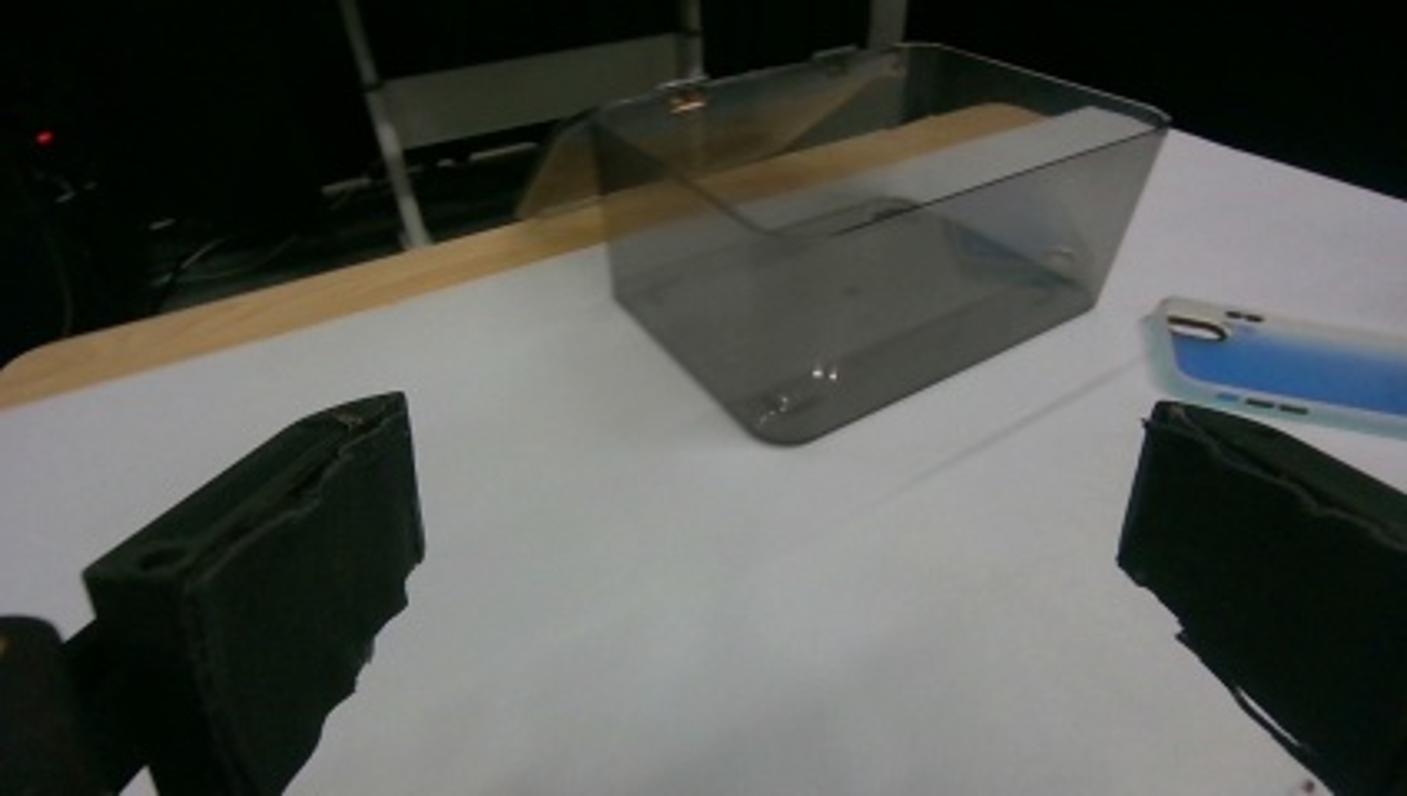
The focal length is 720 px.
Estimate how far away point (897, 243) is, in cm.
26.5
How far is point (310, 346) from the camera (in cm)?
36.8
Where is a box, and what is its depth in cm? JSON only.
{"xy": [867, 200], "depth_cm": 48.7}
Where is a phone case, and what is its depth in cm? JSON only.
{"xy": [1282, 366], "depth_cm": 34.4}
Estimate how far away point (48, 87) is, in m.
1.39
